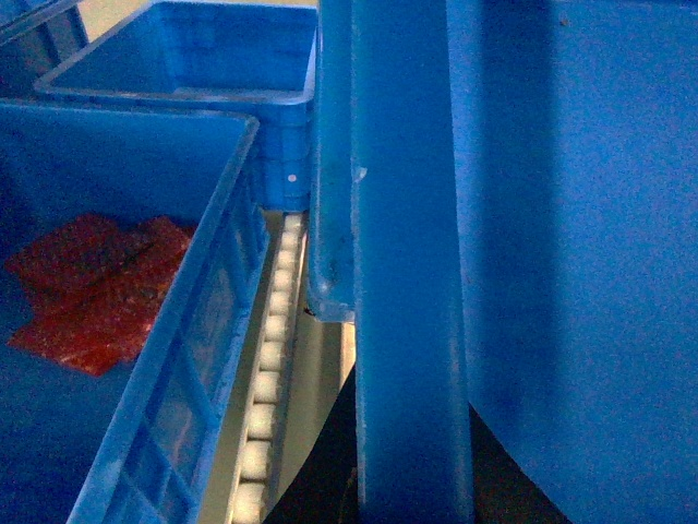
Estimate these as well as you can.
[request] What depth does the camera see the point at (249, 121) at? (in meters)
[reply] 0.481 m
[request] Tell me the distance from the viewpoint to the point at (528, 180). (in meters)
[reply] 0.245 m
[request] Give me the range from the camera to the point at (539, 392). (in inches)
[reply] 8.6 in
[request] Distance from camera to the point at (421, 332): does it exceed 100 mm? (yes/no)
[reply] No
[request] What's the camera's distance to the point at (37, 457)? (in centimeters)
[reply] 36.2 cm
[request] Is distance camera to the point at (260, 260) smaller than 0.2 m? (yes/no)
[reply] No
